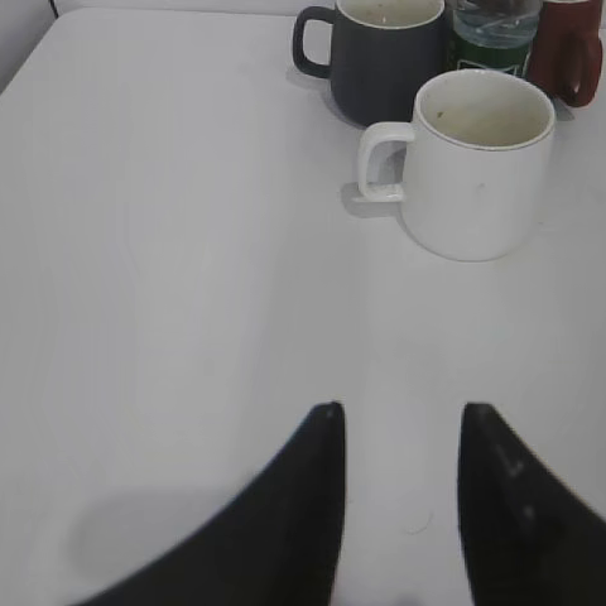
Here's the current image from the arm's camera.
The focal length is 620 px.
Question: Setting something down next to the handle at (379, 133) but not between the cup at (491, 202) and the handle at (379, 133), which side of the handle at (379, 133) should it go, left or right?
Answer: left

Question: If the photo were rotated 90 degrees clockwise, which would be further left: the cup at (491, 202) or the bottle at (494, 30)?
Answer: the cup

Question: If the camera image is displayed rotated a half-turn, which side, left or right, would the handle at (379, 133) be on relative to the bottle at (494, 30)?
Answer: right

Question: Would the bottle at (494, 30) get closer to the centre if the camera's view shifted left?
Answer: no

